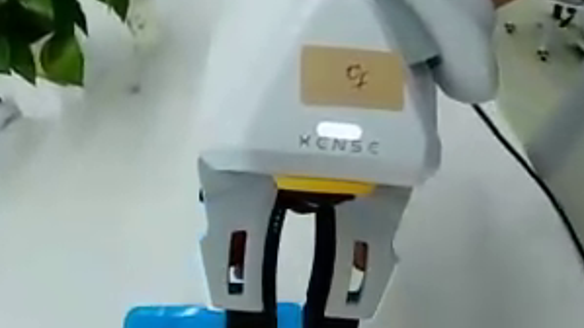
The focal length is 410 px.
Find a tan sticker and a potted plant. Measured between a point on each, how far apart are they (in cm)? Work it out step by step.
Tan sticker: at (352, 79), depth: about 9.6 cm
Potted plant: at (10, 20), depth: about 38.6 cm
Gap across the image: about 38.4 cm
Depth gap = 38.6 - 9.6 = 29.0 cm
Straight-line distance = sqrt(gap across the image^2 + depth gap^2) = sqrt(38.4^2 + 29.0^2) = 48.1 cm
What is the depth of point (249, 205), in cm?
16.1
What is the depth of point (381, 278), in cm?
16.6
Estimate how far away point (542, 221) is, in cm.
33.5
